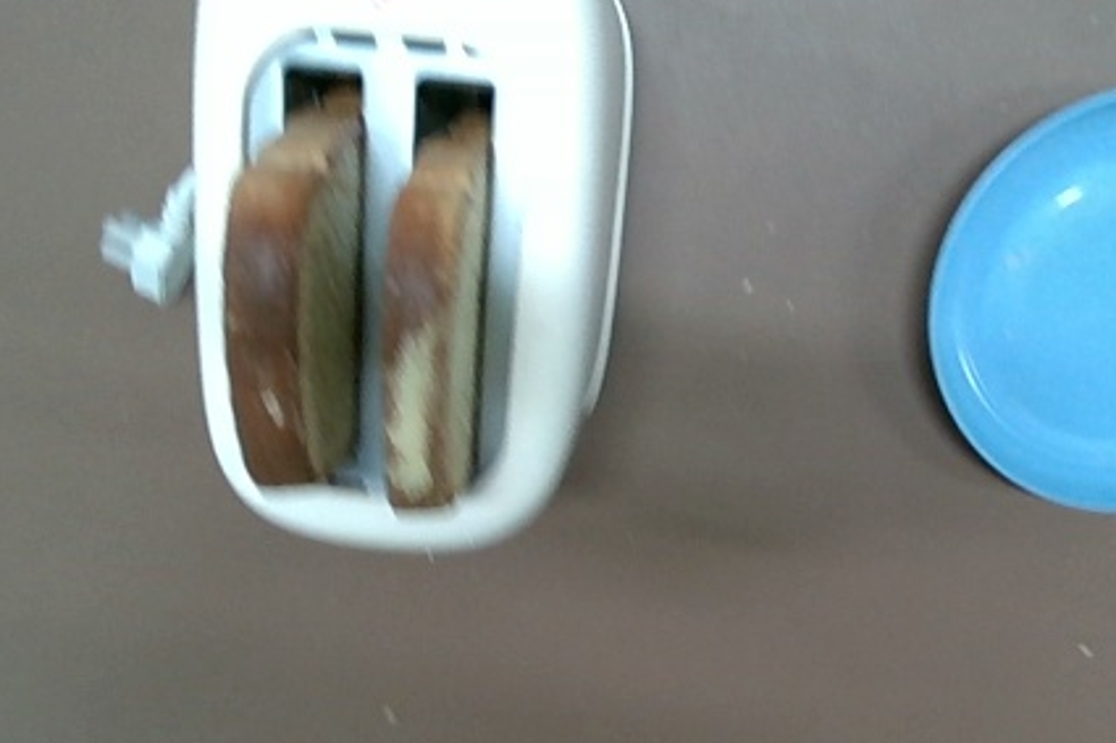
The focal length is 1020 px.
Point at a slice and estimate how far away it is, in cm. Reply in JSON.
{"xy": [295, 206], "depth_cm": 26.3}
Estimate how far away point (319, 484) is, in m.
0.303
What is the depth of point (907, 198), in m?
0.474
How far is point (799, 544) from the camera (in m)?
0.525
